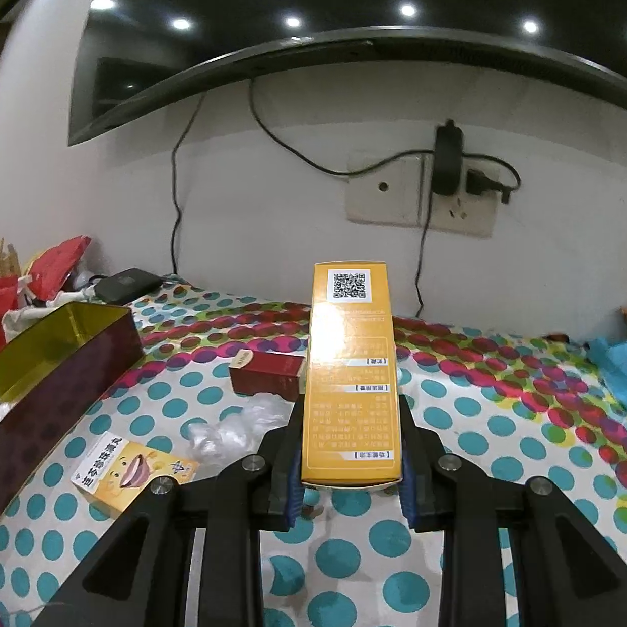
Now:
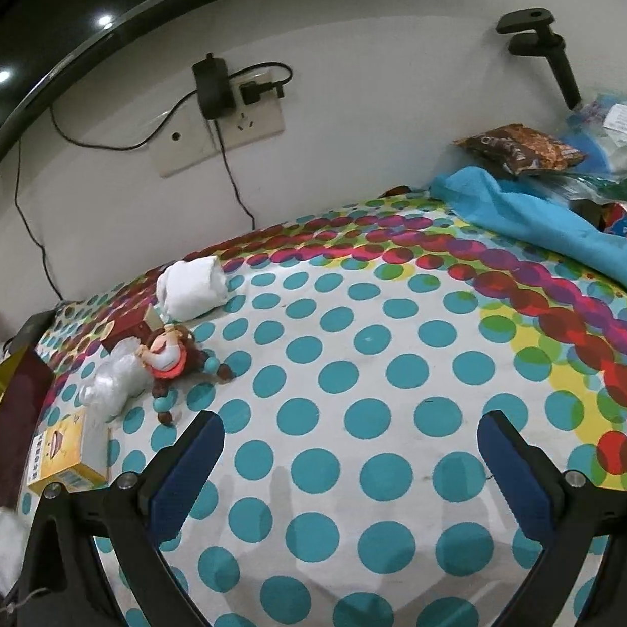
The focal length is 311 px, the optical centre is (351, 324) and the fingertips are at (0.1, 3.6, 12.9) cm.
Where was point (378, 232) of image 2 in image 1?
[543, 382]
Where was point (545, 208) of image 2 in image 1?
out of view
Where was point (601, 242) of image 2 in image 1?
out of view
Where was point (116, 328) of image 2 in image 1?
[254, 363]
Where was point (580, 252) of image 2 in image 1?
out of view
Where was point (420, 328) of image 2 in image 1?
[574, 503]
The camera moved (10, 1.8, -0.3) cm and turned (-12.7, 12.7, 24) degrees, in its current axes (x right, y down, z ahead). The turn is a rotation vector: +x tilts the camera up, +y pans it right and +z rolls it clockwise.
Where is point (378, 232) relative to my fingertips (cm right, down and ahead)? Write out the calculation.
In image 1: (543, 382)
Lens distortion: too large to triangulate
Estimated depth ≈ 30.7 cm
Right of the camera ≈ 2.8 cm
Down from the camera ≈ -9.5 cm
From the fingertips = (right, down, depth) - fingertips = (2.8, -9.5, 30.7) - (0.1, 3.6, 12.9) = (2.7, -13.1, 17.8) cm
If I closed now, would that point be between the fingertips? no
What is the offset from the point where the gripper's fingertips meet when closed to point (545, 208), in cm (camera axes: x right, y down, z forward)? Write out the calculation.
In image 1: out of view, so can't triangulate
Estimated depth ≈ 21.9 cm
Right of the camera ≈ 17.0 cm
Down from the camera ≈ -10.2 cm
From the fingertips = (right, down, depth) - fingertips = (17.0, -10.2, 21.9) - (0.1, 3.6, 12.9) = (16.9, -13.8, 9.0) cm
If I closed now, would that point be between the fingertips? no
